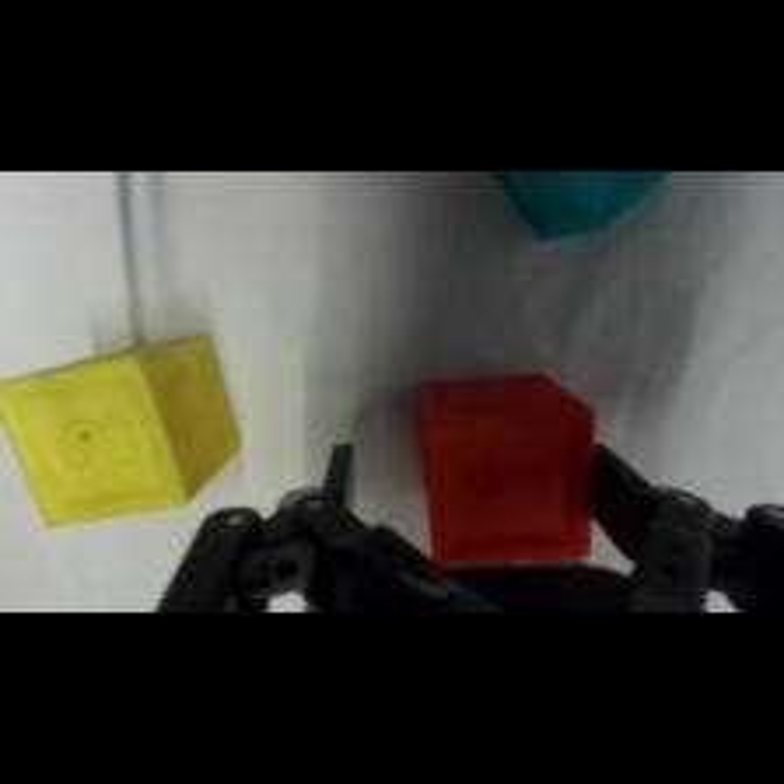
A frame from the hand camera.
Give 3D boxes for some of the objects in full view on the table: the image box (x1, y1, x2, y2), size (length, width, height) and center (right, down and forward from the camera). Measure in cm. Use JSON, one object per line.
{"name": "red cube", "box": [420, 378, 595, 567], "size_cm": [5.8, 5.6, 5.1], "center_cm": [4.1, 2.7, 16.9]}

